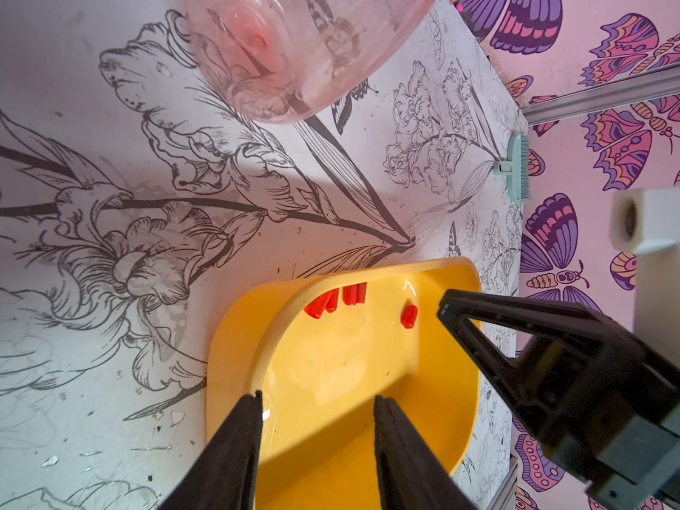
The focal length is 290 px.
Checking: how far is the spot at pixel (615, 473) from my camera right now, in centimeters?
13.7 cm.

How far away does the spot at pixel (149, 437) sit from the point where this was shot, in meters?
0.133 m.

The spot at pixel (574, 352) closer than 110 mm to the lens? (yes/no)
No.

